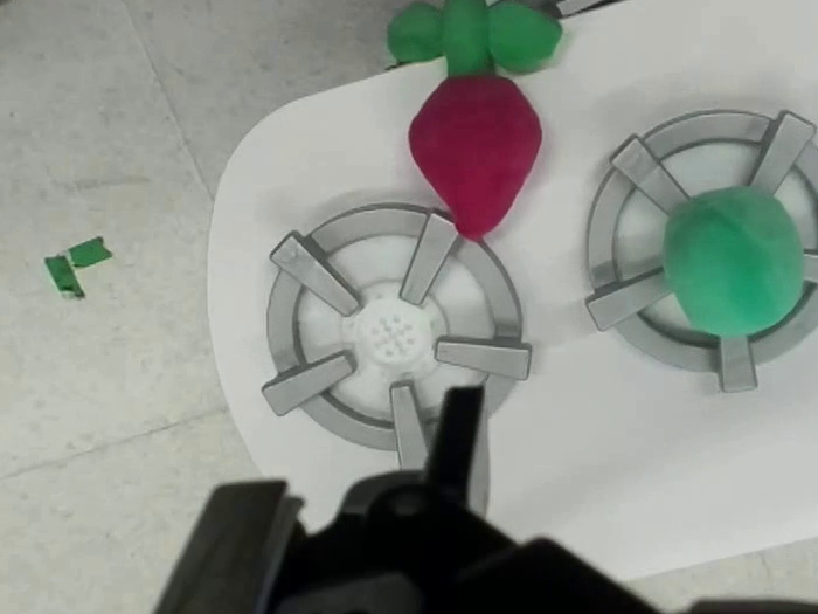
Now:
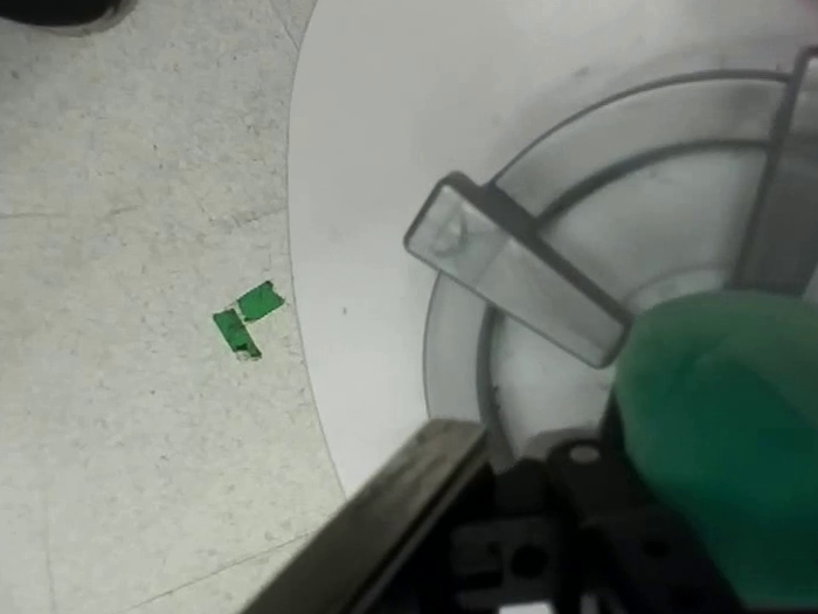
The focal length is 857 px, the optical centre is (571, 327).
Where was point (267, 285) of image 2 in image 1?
[98, 240]
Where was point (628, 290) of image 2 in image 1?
[360, 286]
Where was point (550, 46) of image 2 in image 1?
[340, 181]
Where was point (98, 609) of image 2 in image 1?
out of view
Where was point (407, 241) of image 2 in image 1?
[270, 256]
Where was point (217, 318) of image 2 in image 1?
[49, 261]
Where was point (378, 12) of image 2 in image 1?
[265, 152]
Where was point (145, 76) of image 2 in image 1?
[10, 58]
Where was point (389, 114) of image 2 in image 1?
[264, 196]
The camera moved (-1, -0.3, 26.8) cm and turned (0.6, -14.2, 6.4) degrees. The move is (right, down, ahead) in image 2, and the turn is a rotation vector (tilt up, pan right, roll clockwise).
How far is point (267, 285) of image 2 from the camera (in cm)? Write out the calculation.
In image 1: (98, 240)
Lens distortion: small
With the camera's turn undone = (98, 240) rotated by (-0.6, 14.2, -6.4) degrees = (341, 294)
Parallax in x = 341 - 267 = 74 px
Pixels from centre = 341 - 571 = -230 px
Depth = (focal length * move right - pixels from centre * move ahead) / parallax = (857 * (-1) - (-230) * 26.8) / 74 = (-857 - (-6164)) / 74 = 5307 / 74 = 71.7 cm
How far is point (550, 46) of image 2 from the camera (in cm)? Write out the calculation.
In image 1: (340, 181)
Lens distortion: small
With the camera's turn undone = (340, 181) rotated by (-0.6, 14.2, -6.4) degrees = (544, 209)
Parallax in y = 209 - 46 = 163 px
Pixels from centre = 209 - 327 = -118 px
Depth = (focal length * move down - pixels from centre * move ahead) / parallax = (857 * (-0.3) - (-118) * 26.8) / 163 = (-257.1 - (-3162.4)) / 163 = 2905.3 / 163 = 17.8 cm
